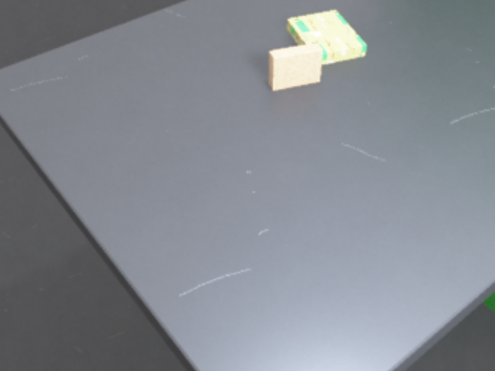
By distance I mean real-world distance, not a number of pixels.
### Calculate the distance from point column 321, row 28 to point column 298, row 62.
12.0 centimetres

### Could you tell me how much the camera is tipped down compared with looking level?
46°

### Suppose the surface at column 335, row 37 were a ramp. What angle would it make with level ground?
0°

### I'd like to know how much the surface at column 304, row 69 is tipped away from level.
90°

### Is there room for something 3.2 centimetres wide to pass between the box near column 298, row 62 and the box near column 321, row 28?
no

